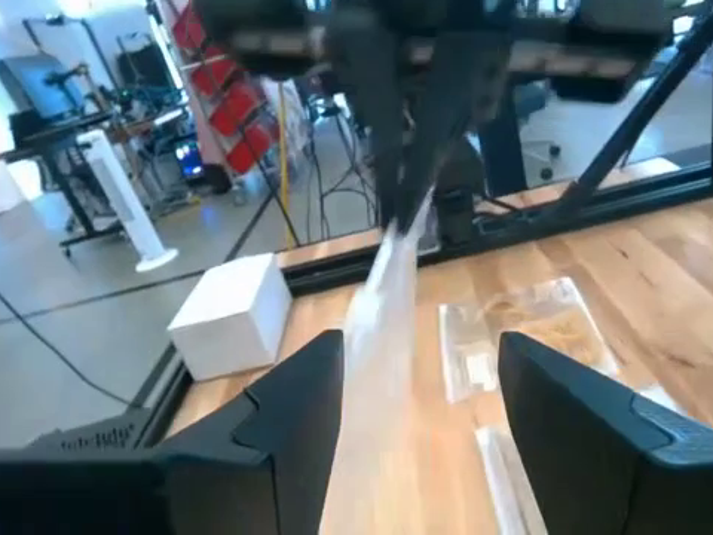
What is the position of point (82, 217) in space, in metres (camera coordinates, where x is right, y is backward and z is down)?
(-2.119, -3.828, -0.386)

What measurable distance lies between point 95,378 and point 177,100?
9.362 feet

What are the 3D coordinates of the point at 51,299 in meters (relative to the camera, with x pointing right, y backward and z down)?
(-2.033, -3.298, 0.213)

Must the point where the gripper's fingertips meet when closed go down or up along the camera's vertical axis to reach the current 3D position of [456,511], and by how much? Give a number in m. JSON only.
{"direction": "down", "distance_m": 0.157}

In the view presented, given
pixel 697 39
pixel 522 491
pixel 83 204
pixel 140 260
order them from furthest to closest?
pixel 83 204, pixel 140 260, pixel 697 39, pixel 522 491

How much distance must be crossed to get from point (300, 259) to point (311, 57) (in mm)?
582

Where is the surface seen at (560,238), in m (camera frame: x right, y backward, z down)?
(0.276, -0.635, -0.039)

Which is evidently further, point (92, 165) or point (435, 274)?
point (92, 165)

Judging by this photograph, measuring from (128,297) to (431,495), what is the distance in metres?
2.905

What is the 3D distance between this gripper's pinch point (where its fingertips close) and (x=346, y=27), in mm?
141

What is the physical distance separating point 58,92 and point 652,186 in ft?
13.601

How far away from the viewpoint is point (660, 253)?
53.8 centimetres

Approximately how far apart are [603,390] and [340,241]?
753 millimetres

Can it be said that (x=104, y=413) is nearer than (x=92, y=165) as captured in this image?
Yes

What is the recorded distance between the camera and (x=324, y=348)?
9.3 cm

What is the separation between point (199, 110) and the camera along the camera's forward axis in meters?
3.652

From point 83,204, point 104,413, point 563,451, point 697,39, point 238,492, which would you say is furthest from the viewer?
point 83,204

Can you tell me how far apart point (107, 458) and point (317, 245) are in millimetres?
813

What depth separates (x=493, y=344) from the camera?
1.606ft

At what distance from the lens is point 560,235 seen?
0.643 meters

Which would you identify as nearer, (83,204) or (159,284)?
(159,284)

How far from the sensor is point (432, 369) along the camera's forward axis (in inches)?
19.04

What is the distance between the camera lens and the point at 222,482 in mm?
44

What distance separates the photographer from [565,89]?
21.7cm

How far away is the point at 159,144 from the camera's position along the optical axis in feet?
13.686

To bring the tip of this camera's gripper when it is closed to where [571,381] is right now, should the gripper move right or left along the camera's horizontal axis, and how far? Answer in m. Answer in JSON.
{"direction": "right", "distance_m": 0.019}

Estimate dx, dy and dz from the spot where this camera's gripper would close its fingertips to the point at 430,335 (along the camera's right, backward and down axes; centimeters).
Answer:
(6.7, -42.7, 5.6)
